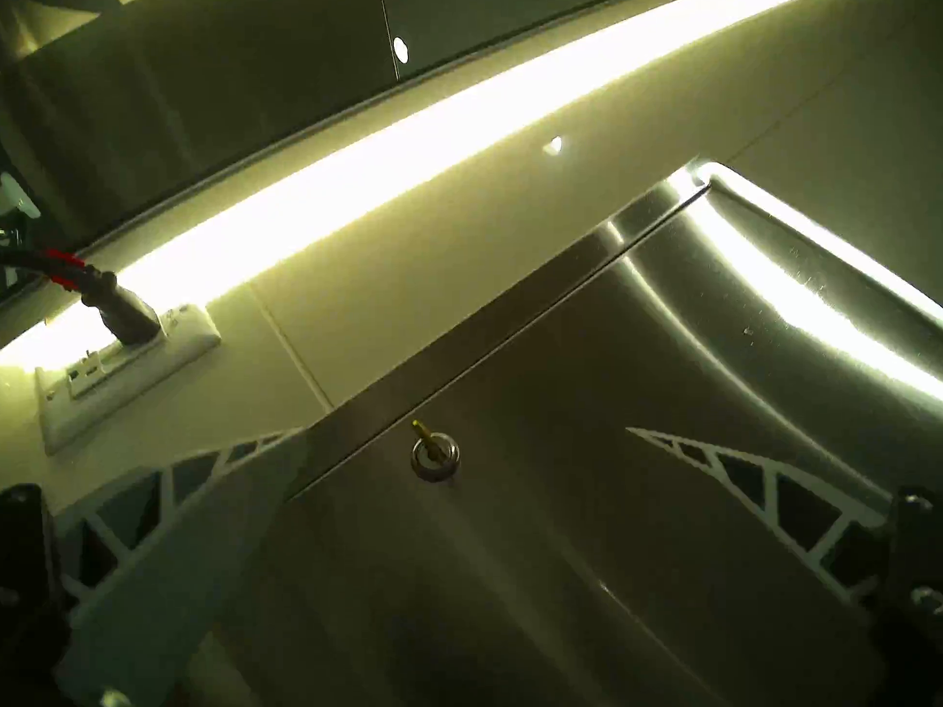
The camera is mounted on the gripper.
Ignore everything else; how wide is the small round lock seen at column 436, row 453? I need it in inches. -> 0.9 in
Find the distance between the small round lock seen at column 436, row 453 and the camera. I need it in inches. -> 8.4 in
